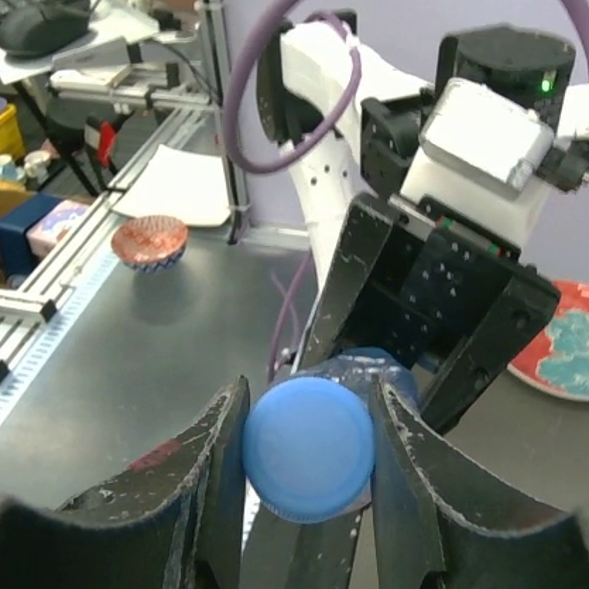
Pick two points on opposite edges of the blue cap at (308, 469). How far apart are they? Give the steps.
Real size ~ 3.2 cm
Opposite edges: (308, 377), (308, 521)
Size in pixels = 521 - 377 = 144 px
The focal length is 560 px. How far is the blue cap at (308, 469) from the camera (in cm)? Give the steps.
Depth = focal length * real size / size in pixels = 560 * 3.2 / 144 = 12.4 cm
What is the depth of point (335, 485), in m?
0.121
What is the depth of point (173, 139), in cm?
118.0
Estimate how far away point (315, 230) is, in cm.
59.5
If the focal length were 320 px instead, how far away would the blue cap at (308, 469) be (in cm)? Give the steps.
Depth = focal length * real size / size in pixels = 320 * 3.2 / 144 = 7.1 cm
